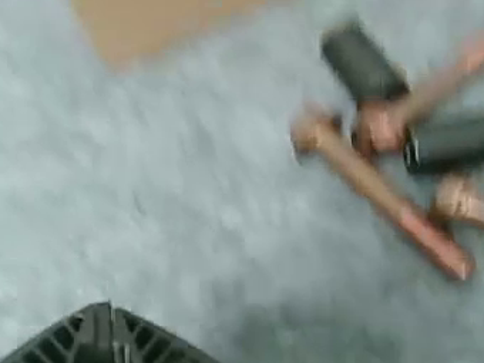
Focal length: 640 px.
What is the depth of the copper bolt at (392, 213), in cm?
20.8
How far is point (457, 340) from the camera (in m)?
0.192
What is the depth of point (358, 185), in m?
0.214
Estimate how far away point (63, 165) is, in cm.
26.1
